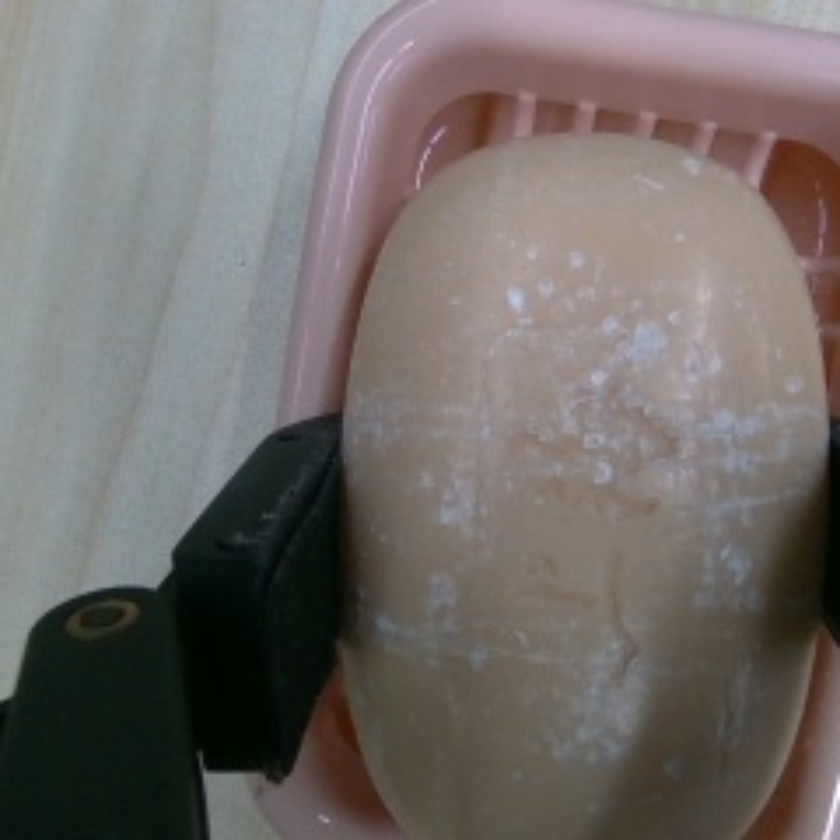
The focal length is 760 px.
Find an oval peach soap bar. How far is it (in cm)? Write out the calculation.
Position in the image: (586, 411)
Edges: (348, 488), (824, 488)
Apparent span = 824 − 348 = 476 px
Real span ≈ 5.1 cm
Distance = focal length × real span ÷ apparent span = 760 × 5.1 ÷ 476 = 8.1 cm
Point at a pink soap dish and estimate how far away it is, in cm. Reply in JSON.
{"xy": [792, 103], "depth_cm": 10.2}
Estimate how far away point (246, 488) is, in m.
0.077
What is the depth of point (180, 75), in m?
0.129
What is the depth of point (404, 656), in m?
0.079
